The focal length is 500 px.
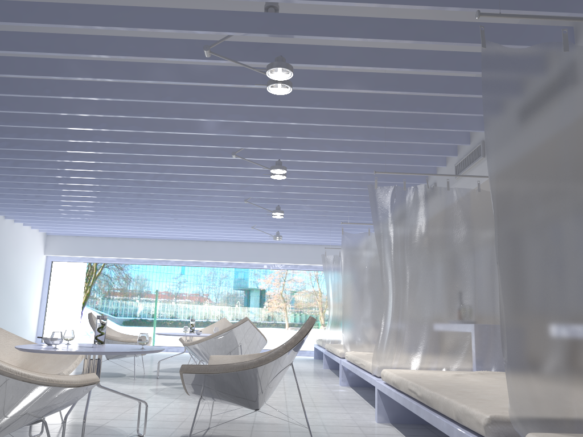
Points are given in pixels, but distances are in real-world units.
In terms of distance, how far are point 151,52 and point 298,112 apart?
148 centimetres

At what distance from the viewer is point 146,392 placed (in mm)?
4902

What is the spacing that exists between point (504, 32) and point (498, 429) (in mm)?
2411

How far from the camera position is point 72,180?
6840 mm

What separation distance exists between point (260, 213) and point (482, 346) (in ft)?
16.0

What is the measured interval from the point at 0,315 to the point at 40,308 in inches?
62.4

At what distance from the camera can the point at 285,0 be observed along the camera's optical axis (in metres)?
2.78

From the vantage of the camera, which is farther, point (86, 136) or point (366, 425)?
point (86, 136)

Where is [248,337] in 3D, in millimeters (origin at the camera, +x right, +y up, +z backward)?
(-455, -1264, -5350)

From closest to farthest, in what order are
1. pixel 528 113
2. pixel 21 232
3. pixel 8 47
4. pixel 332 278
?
1. pixel 528 113
2. pixel 8 47
3. pixel 332 278
4. pixel 21 232

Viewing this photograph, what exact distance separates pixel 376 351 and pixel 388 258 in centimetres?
74

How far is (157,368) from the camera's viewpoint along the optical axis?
6.10 m

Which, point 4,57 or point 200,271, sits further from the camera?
point 200,271

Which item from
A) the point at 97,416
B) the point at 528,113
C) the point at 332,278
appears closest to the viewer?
the point at 528,113

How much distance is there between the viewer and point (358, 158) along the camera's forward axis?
18.2ft

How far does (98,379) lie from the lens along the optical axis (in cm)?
221

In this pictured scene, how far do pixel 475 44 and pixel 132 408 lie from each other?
3.66 m

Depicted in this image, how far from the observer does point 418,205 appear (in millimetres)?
4166

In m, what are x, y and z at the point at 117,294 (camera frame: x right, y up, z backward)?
(-4.41, -1.93, -12.79)

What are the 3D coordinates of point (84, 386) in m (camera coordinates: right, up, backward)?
(-0.86, -0.70, -2.10)

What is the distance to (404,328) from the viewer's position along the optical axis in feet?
13.1

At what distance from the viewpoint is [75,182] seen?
683 cm

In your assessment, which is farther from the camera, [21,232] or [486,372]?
[21,232]
